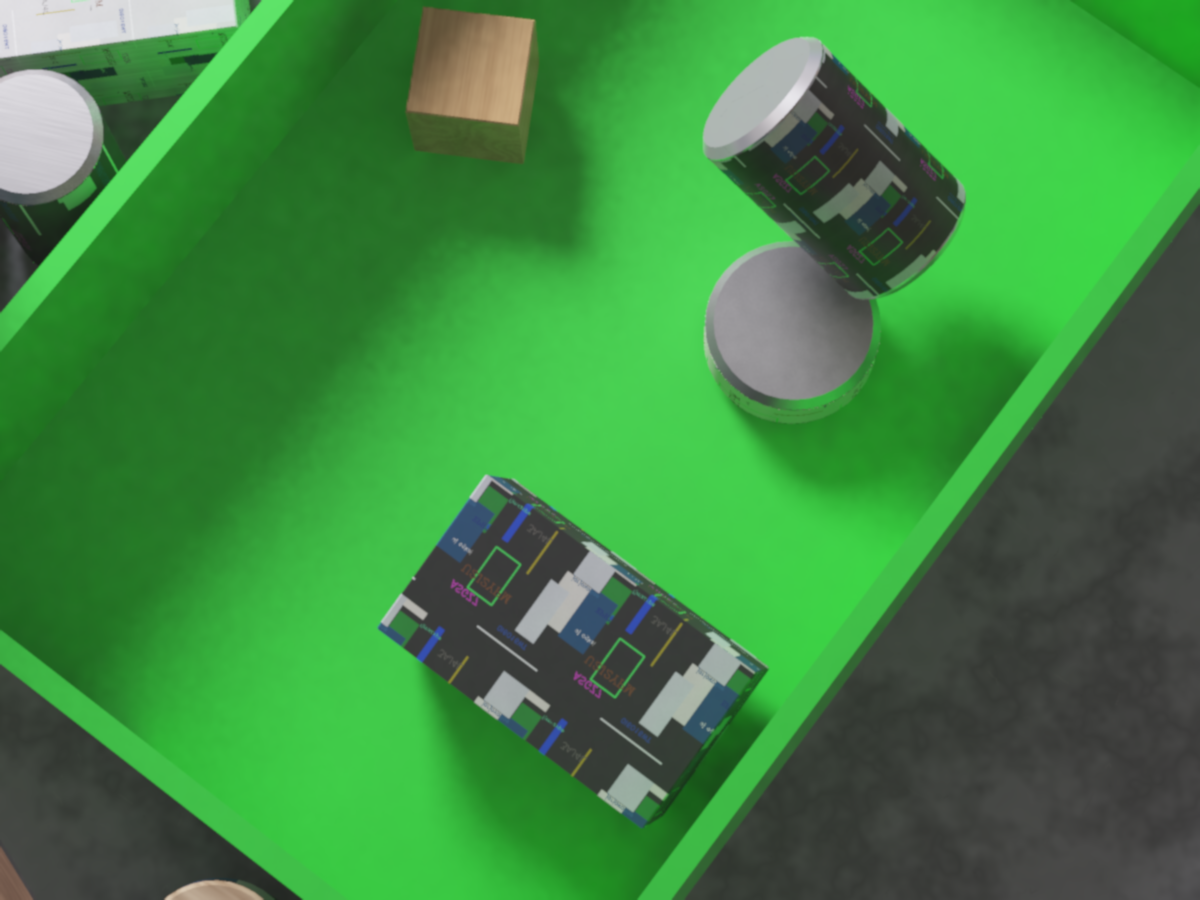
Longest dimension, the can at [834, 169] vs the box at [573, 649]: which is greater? box
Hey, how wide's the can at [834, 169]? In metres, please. 0.07
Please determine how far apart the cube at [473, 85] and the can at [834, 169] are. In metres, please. 0.20
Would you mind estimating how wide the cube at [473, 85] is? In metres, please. 0.06
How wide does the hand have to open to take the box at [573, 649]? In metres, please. 0.09
